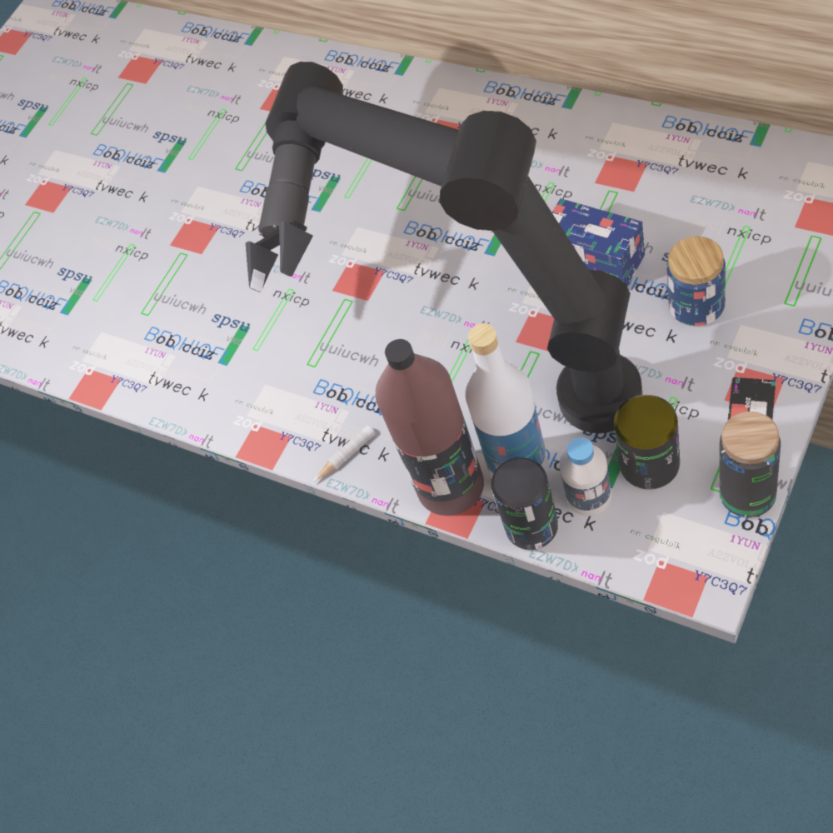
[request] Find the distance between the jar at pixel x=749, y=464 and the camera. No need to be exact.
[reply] around 1.4 m
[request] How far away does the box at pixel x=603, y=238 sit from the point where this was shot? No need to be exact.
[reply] around 1.7 m
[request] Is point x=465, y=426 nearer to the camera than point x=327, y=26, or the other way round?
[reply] point x=465, y=426
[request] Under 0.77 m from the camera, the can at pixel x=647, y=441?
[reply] no
